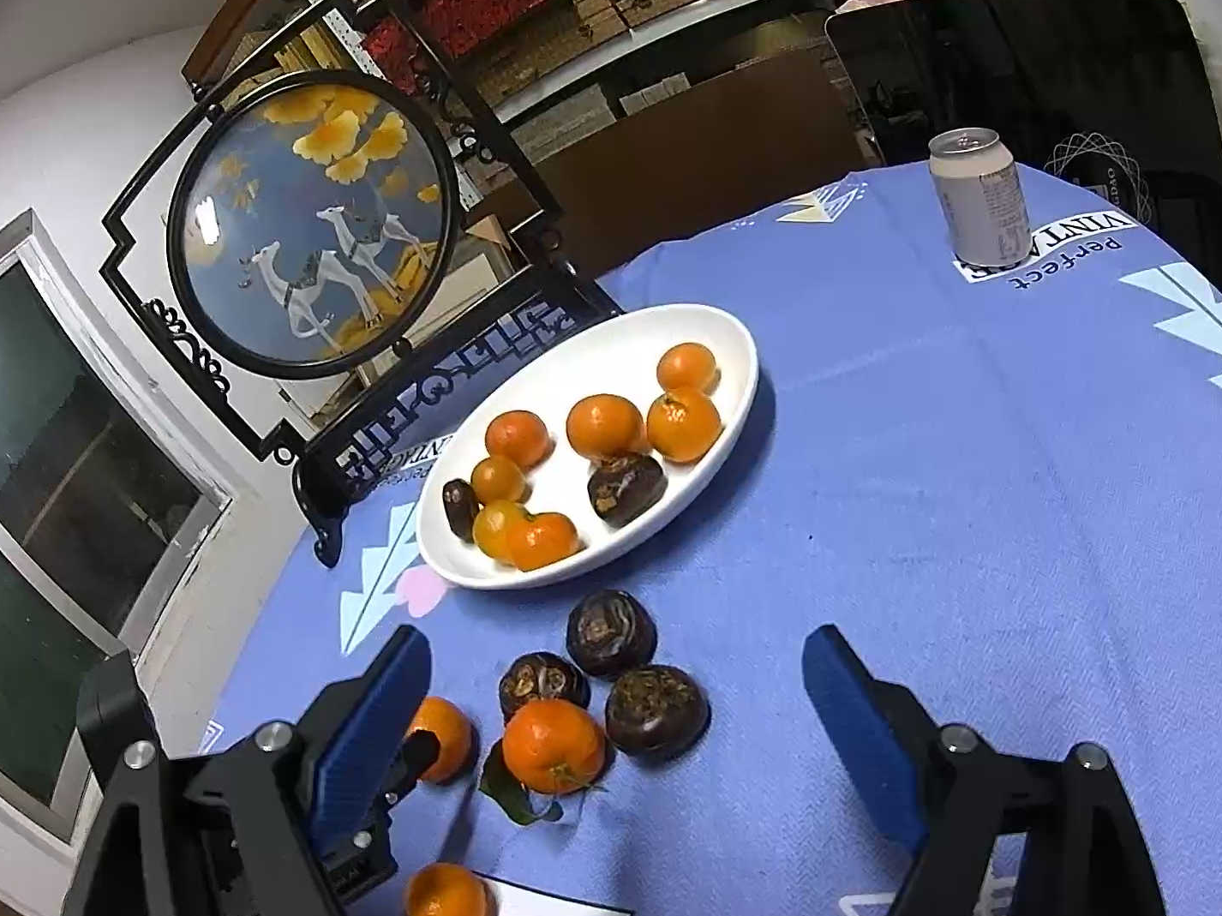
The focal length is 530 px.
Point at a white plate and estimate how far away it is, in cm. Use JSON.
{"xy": [612, 357], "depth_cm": 41.4}
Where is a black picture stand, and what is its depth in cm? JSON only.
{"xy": [545, 303], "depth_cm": 49.3}
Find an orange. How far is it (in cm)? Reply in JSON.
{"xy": [554, 744], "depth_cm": 18.2}
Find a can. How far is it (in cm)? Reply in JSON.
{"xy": [973, 168], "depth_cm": 22.5}
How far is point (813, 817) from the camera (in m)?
0.143
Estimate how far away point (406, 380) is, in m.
0.488
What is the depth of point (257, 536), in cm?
118.7
